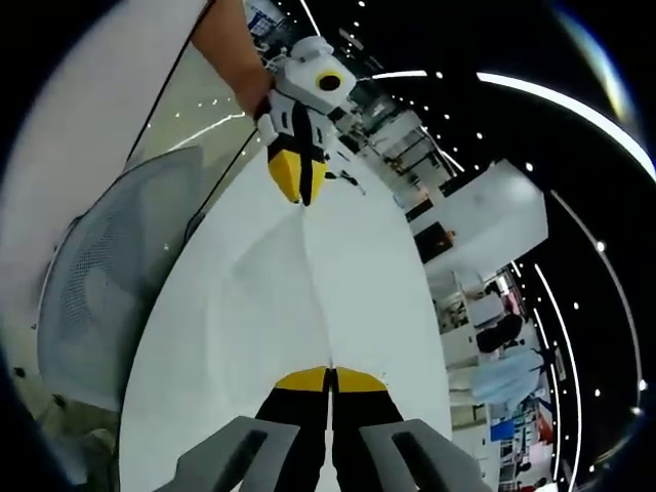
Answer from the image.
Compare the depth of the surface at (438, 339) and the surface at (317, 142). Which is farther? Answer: the surface at (438, 339)
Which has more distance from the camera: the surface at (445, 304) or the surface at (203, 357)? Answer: the surface at (445, 304)
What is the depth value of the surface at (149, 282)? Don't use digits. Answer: twenty-seven centimetres
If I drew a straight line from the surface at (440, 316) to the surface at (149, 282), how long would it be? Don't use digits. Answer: three hundred thirty-four centimetres
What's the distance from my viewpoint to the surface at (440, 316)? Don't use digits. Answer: two hundred eighty-six centimetres
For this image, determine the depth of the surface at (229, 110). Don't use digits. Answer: two hundred fifty-three centimetres
